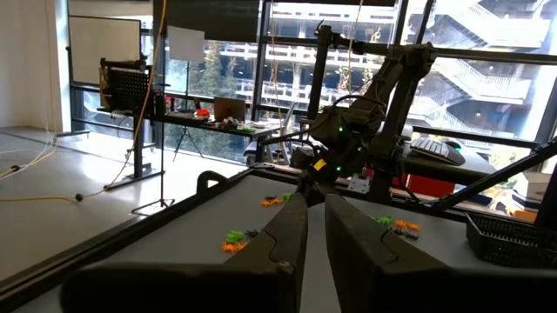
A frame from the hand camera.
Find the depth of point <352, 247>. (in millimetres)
~70 millimetres.
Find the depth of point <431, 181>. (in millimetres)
~1162 millimetres.
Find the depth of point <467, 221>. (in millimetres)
~558 millimetres.
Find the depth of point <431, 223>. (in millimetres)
~640 millimetres.
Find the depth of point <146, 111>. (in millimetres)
~2159 millimetres.
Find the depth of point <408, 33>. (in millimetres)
~2939 millimetres.
